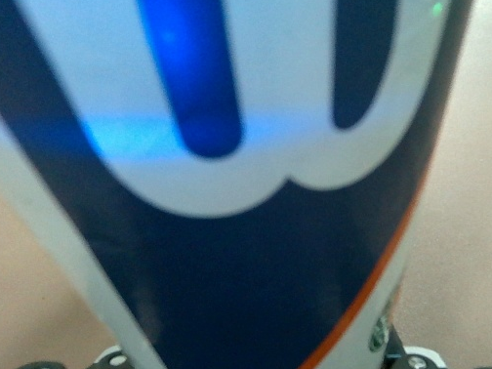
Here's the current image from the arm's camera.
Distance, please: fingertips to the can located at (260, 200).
The gap is 125 millimetres.
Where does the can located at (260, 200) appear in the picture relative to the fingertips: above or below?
In the picture, the can located at (260, 200) is above the fingertips.
